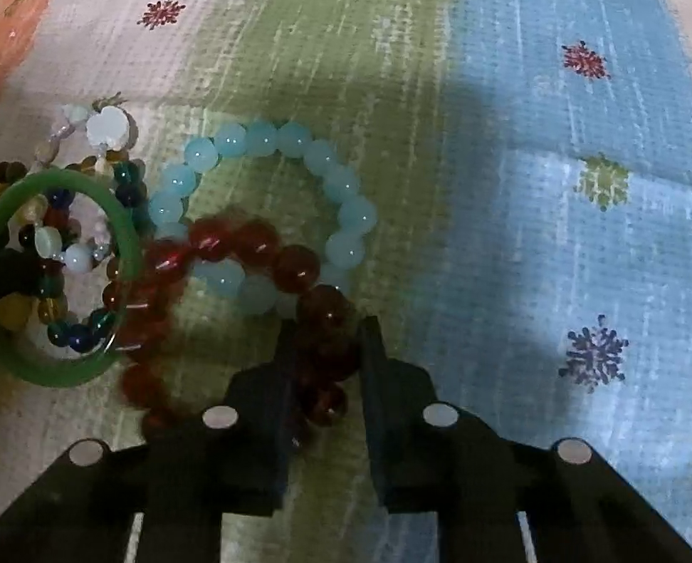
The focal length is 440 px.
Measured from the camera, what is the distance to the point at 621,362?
11.4cm

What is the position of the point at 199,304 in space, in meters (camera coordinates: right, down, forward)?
(-0.044, 0.008, 0.127)

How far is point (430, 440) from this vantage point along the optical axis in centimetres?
7.8

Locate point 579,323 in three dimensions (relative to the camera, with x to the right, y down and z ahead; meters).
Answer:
(0.070, 0.014, 0.118)

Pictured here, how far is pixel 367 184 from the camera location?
135mm

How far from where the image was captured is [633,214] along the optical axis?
0.409ft

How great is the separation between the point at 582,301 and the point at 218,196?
4.72 inches

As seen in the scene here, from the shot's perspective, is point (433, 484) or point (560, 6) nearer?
point (433, 484)

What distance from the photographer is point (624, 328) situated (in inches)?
4.58

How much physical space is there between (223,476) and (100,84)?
16.9cm

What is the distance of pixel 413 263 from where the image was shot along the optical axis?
0.417ft

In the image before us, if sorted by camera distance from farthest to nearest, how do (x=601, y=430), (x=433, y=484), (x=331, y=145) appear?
(x=331, y=145), (x=601, y=430), (x=433, y=484)

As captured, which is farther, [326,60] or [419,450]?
[326,60]

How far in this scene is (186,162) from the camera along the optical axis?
0.460 feet

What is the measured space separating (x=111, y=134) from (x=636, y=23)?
0.775ft

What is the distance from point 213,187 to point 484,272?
90 mm

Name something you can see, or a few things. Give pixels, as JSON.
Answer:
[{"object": "light blue bead bracelet", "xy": [260, 145]}, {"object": "red bead bracelet", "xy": [260, 245]}]

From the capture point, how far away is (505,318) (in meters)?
0.121
